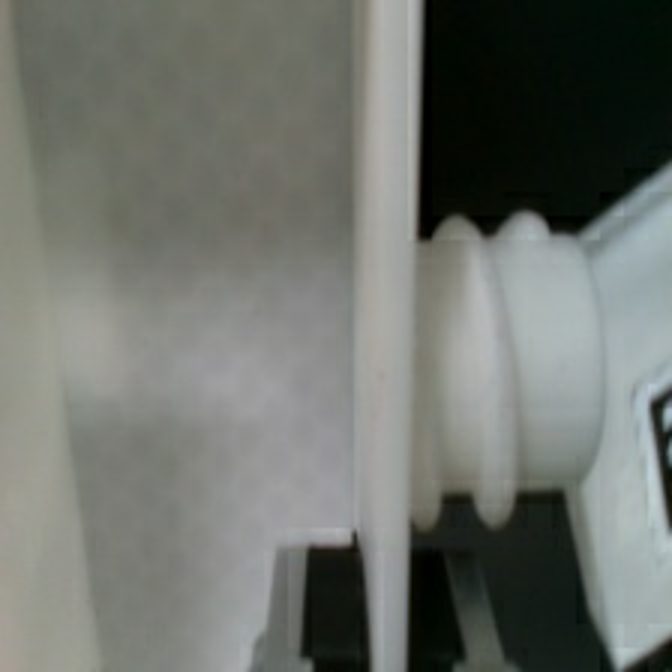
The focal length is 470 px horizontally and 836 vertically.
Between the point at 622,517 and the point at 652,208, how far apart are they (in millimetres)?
34

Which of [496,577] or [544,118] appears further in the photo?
[496,577]

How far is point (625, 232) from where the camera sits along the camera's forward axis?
3.36 inches

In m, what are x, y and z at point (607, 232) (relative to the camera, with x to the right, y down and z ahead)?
(0.049, -0.010, 0.088)

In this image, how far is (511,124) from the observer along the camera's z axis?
0.090 m

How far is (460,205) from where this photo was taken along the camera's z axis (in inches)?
3.62

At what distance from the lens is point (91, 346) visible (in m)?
0.107

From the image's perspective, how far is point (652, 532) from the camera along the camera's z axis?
0.095 metres

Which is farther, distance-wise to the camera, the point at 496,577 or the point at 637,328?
the point at 496,577

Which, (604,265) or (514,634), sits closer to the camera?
(604,265)

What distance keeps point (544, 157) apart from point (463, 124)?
16 millimetres

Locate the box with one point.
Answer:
(382, 271)

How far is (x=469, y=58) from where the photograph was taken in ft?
0.286

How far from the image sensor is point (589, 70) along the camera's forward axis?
0.088 metres

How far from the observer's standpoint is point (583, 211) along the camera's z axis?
0.093m

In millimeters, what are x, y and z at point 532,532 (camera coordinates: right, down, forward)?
(43, 26, 108)

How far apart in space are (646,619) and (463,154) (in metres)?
0.067
